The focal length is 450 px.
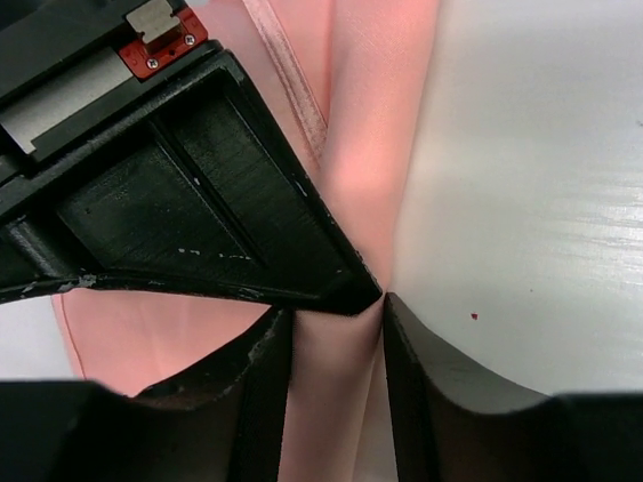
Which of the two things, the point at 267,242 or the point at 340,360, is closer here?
the point at 267,242

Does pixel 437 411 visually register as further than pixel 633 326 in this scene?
No

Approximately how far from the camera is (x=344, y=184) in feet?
0.49

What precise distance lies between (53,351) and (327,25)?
0.22m

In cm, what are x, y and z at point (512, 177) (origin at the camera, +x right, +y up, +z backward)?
(6.0, 2.0, -13.8)

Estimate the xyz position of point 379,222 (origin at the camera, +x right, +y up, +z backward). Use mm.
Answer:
(20, 6, -151)

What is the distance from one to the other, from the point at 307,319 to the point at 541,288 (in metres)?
0.07

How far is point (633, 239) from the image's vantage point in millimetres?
120

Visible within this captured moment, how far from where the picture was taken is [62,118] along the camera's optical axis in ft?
0.31

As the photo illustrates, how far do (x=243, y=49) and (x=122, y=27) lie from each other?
4.07 inches

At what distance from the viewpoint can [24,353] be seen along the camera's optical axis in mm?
261

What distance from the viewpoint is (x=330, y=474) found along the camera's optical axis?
153 millimetres

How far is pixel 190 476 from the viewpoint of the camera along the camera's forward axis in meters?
0.06

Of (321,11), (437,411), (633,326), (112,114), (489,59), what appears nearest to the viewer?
(437,411)

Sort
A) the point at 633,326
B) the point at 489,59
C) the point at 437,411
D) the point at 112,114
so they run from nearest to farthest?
the point at 437,411
the point at 112,114
the point at 633,326
the point at 489,59

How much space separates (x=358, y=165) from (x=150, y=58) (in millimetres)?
73

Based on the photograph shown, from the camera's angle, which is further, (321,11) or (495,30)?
(321,11)

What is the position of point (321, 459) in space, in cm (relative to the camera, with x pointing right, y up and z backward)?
(0.0, -7.5, -15.2)

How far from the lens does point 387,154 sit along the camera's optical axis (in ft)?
0.50

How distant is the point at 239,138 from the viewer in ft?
0.37

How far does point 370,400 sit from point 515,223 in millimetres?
77

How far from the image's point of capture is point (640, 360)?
0.12m

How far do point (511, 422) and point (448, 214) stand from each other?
0.11 m
